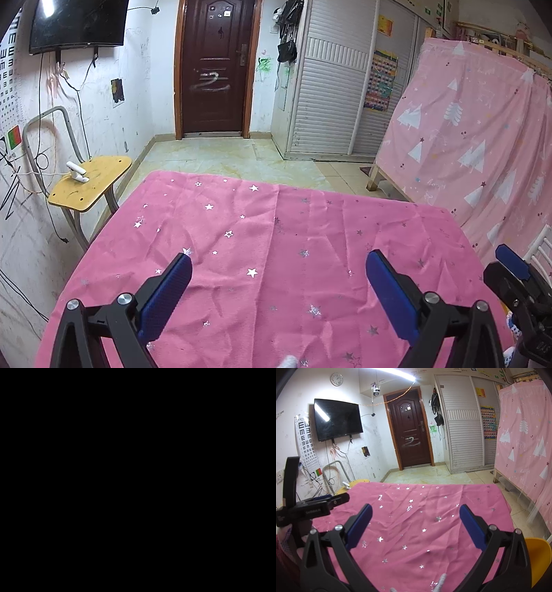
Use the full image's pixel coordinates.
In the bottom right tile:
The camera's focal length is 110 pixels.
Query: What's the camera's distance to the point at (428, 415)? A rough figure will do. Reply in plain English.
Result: Close to 2.2 meters.
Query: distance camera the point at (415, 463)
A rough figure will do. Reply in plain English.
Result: 2.7 meters from the camera.
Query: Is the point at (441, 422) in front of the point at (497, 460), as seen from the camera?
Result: no
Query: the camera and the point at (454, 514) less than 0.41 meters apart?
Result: yes
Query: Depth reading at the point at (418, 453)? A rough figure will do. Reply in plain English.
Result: About 2.6 meters from the camera.
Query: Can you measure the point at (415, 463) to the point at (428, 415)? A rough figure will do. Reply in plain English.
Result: It comes to 1.3 meters.
